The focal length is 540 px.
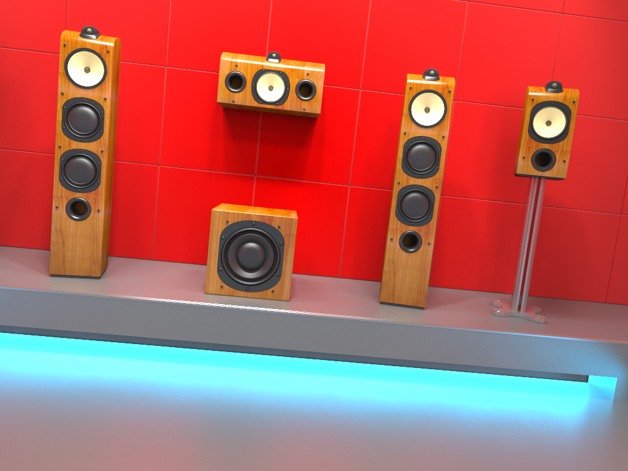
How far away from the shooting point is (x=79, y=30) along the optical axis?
8.90 feet

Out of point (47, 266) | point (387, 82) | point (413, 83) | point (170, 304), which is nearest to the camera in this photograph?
point (170, 304)

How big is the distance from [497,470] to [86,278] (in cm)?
176

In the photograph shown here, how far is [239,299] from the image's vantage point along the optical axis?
226 cm

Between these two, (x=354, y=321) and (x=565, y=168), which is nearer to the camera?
(x=354, y=321)

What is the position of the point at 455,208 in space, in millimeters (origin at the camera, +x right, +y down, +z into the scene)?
(763, -147, 2923)

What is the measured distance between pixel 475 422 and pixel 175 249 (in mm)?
1725

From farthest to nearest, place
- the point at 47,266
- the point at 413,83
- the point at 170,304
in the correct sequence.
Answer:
the point at 47,266 > the point at 413,83 > the point at 170,304

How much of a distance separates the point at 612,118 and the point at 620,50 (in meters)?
0.35

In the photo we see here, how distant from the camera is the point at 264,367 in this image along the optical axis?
222cm

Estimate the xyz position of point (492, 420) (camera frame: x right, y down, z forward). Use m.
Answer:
(0.64, 0.66, 1.94)

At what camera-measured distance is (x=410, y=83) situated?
233 centimetres

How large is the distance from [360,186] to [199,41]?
1.11 metres

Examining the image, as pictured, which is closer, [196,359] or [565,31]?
[196,359]

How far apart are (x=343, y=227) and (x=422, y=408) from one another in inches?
46.1

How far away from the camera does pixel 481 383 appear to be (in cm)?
229

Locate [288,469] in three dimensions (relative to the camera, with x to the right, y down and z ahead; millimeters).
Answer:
(-70, 641, 1490)

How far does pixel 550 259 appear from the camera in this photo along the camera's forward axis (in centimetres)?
299

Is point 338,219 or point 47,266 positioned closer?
point 47,266

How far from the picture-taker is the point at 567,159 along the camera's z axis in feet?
7.65

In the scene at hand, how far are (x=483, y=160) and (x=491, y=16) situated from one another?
73 centimetres

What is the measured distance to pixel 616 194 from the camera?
296 cm

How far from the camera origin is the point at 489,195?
9.60ft
